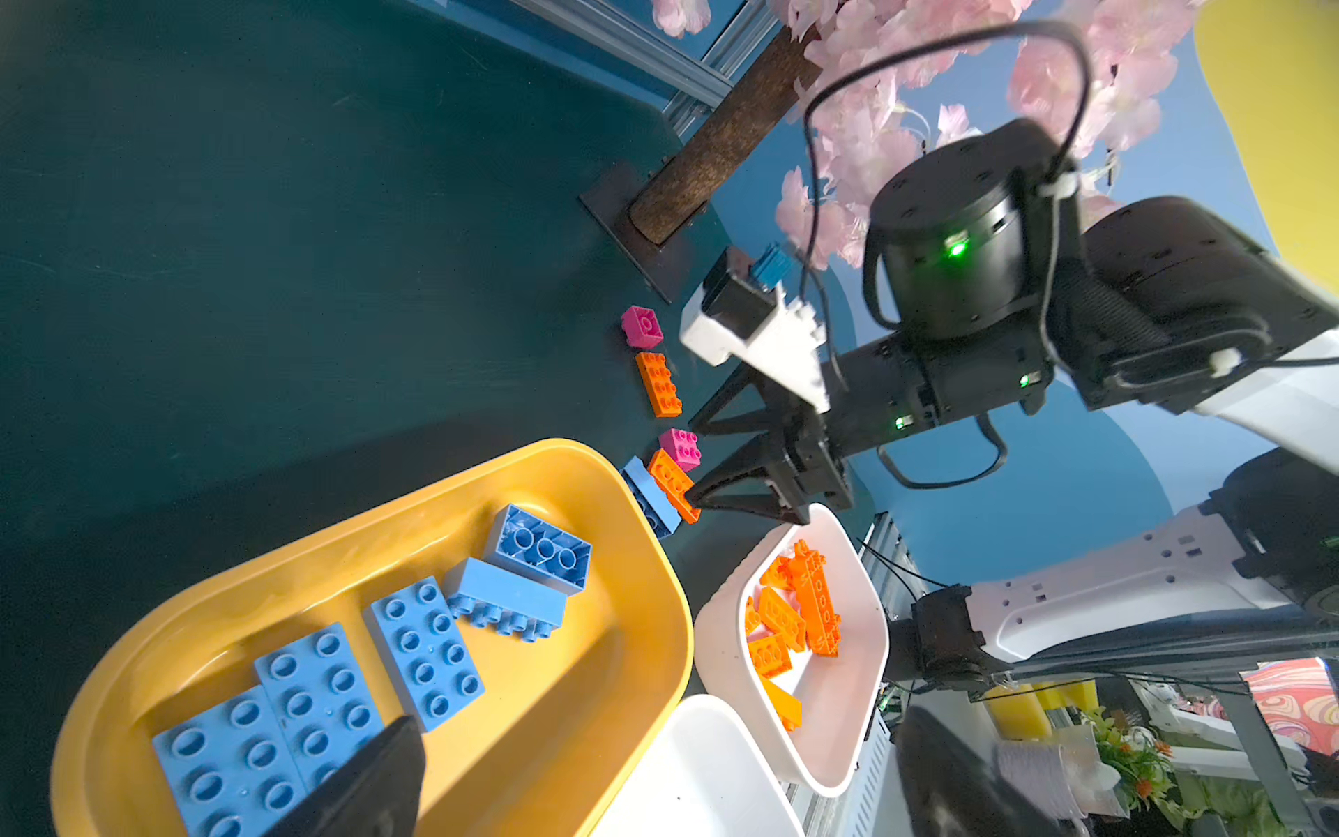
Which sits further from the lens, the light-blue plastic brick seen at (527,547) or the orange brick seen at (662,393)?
I'd go with the orange brick.
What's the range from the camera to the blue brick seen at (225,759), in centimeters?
The blue brick seen at (225,759) sits about 17.5 cm away.
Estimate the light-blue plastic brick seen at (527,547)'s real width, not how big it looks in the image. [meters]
I'd put it at 0.036 m.
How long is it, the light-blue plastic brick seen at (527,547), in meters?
0.067 m end to end.
